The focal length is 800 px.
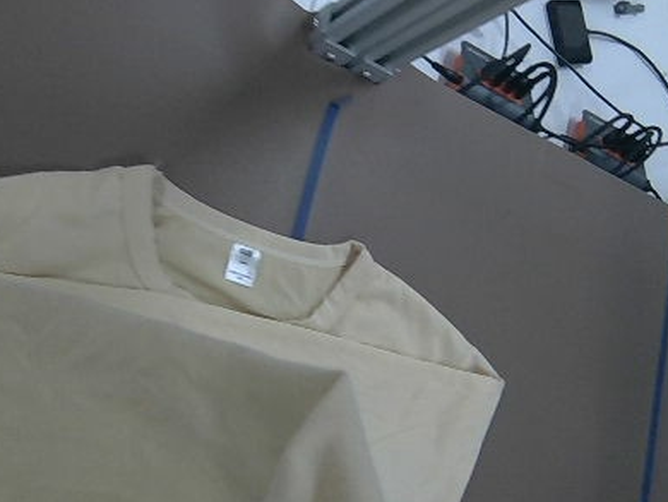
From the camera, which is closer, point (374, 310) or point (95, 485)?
point (95, 485)

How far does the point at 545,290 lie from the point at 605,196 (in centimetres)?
11.6

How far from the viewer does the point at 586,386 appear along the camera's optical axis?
65.4 cm

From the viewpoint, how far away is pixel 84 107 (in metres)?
0.481

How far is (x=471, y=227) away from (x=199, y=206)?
8.76 inches

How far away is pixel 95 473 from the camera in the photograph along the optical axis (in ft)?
1.352

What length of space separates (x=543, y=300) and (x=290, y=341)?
0.762 ft

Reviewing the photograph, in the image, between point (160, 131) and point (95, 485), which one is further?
point (160, 131)

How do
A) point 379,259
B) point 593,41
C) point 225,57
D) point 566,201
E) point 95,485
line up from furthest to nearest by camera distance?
point 593,41 → point 566,201 → point 379,259 → point 225,57 → point 95,485

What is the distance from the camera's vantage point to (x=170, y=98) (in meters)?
0.510

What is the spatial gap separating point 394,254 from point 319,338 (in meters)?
0.089

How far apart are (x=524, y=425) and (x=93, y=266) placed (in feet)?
1.139

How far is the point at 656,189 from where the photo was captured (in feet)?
2.876

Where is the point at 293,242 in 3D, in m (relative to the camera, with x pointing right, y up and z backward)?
(-0.027, 0.006, -0.539)

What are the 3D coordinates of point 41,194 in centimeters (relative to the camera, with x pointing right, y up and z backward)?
(-16.9, 3.3, -46.1)

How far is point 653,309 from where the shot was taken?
70.9 centimetres

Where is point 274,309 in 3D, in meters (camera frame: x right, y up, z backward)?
(-0.039, -0.038, -0.525)

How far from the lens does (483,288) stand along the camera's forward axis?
616 millimetres

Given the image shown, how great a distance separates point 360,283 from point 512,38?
384mm

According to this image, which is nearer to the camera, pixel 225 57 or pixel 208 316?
pixel 208 316

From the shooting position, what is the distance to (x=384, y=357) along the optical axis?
1.839 feet

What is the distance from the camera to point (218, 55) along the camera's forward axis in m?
0.531

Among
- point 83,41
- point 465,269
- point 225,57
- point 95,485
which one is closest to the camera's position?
point 95,485
